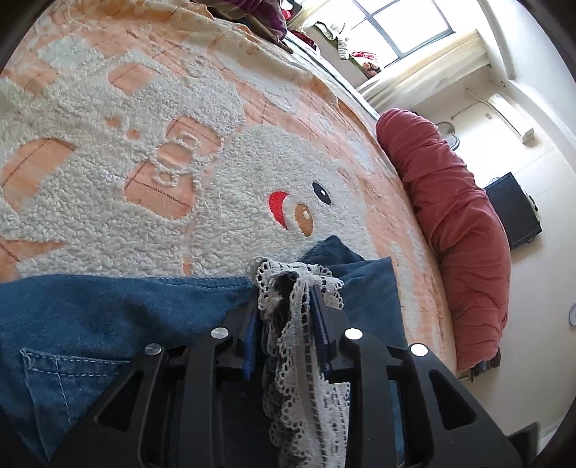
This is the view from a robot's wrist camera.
distance from camera to pixel (421,360)? Answer in a sentence.
The depth of pixel (421,360) is 2.3 inches.
What distance separates pixel (298,73) from the camera? Answer in a sentence.
The depth of pixel (298,73) is 14.6 inches.
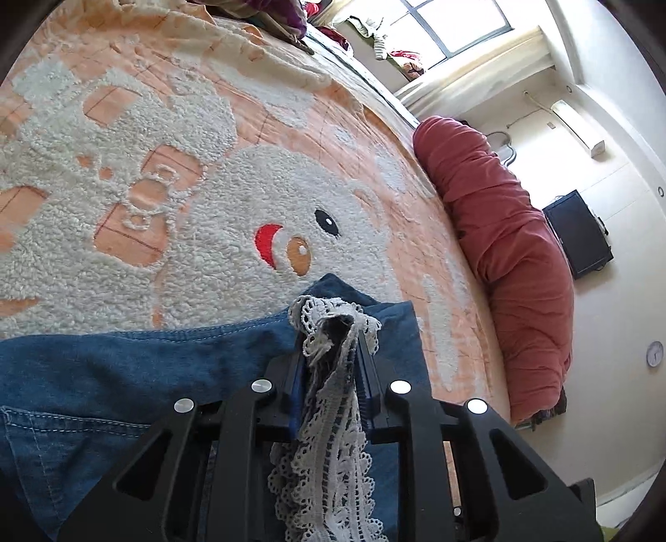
distance from camera to pixel (351,276)? Answer in a sentence.
The depth of pixel (351,276) is 9.5 inches.
What distance separates pixel (541,221) from the camera? Answer in a sentence.
The depth of pixel (541,221) is 21.2 inches.
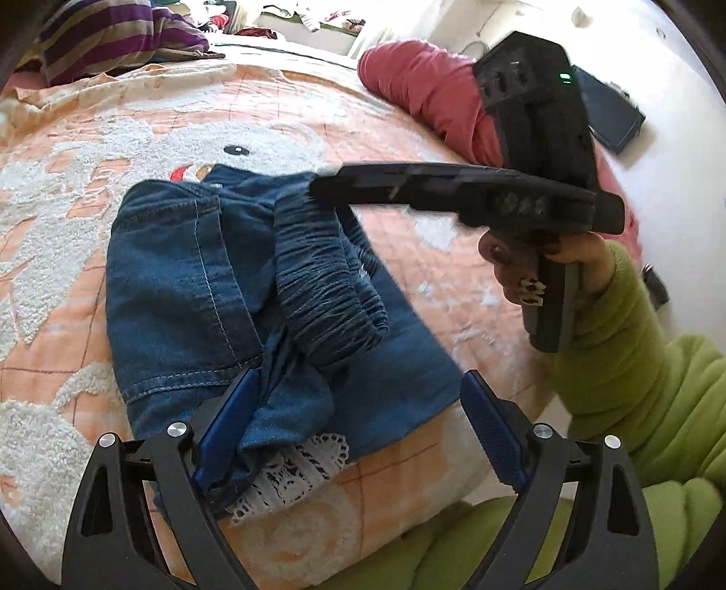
distance from camera to pixel (285,449)? Answer in a sentence.
The depth of pixel (285,449) is 3.9 inches.
What distance separates pixel (400,346) from the camera? Answer in a sentence.
The depth of pixel (400,346) is 6.7 inches.
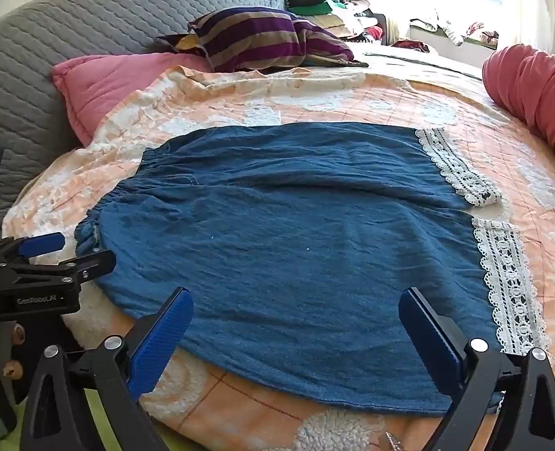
distance from camera to pixel (338,89)? Answer in a sentence.
The depth of pixel (338,89) is 21.4 inches.
What distance separates pixel (386,203) from the camera? Answer in a sentence.
The depth of pixel (386,203) is 9.6 inches.
